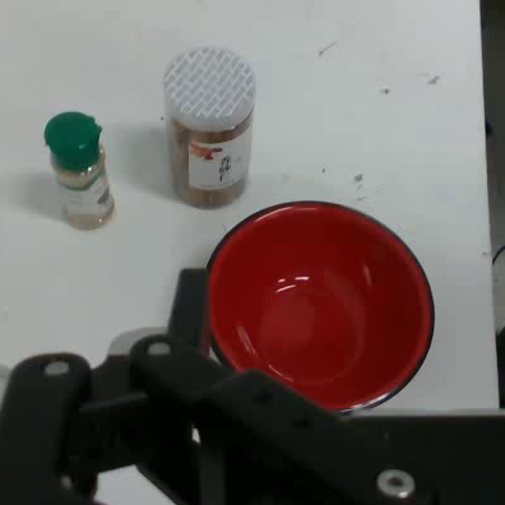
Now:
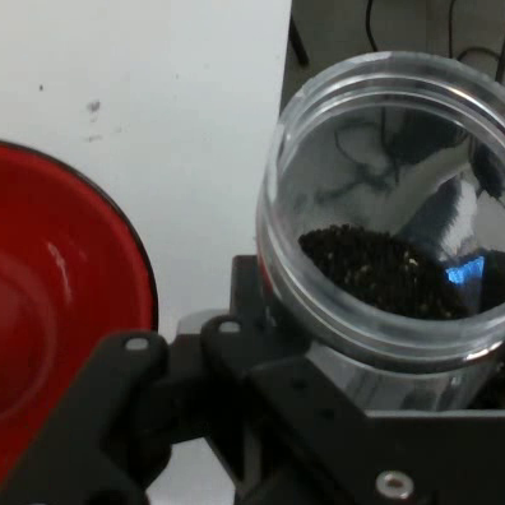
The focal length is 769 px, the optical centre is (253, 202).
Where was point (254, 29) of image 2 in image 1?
[458, 111]
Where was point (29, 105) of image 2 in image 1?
[318, 182]
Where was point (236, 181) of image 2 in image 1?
[463, 216]
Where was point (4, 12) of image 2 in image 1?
[292, 126]
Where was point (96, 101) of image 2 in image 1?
[359, 174]
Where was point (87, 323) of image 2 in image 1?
[383, 311]
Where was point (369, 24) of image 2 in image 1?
out of view
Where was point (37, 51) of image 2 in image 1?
[316, 148]
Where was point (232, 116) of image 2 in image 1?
[453, 172]
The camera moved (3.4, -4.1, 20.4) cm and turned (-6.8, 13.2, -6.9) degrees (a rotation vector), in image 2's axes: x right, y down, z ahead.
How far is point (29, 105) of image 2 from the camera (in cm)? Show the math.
In image 1: (318, 182)
Lens distortion: small
Without the rotation = (318, 182) rotated by (6.8, -13.2, 6.9) degrees = (147, 87)
Parallax in x = 147 - 29 = 118 px
Pixels from centre = 147 - 253 = -106 px
Depth = (focal length * move right - pixels from centre * move ahead) / parallax = (769 * 3.4 - (-106) * 20.4) / 118 = (2614.6 - (-2162.4)) / 118 = 4777 / 118 = 40.5 cm
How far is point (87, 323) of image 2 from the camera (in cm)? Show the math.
In image 1: (383, 311)
Lens distortion: small
Without the rotation = (383, 311) rotated by (6.8, -13.2, 6.9) degrees = (196, 222)
Parallax in x = 196 - 87 = 109 px
Pixels from centre = 196 - 253 = -57 px
Depth = (focal length * move right - pixels from centre * move ahead) / parallax = (769 * 3.4 - (-57) * 20.4) / 109 = (2614.6 - (-1162.8)) / 109 = 3777.4 / 109 = 34.7 cm
